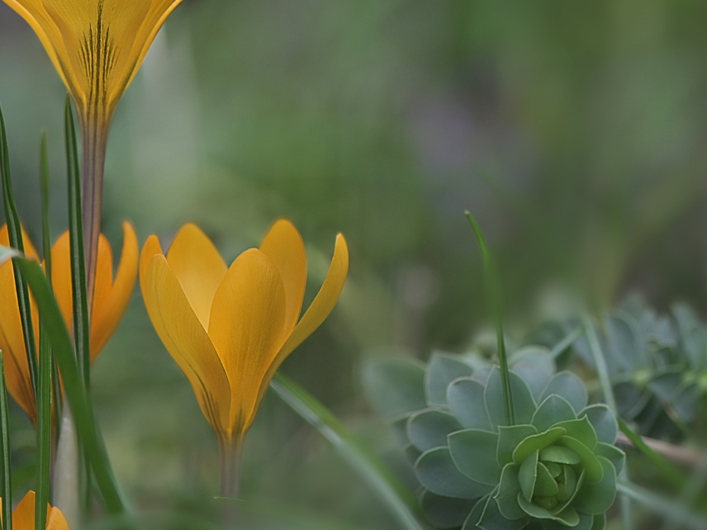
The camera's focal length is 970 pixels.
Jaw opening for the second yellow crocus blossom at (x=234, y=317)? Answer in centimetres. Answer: 4 centimetres
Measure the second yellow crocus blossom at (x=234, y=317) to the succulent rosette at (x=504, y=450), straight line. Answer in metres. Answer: 0.05 metres
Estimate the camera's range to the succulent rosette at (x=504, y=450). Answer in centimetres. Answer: 17 centimetres
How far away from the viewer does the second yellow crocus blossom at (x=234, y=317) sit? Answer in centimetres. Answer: 16 centimetres
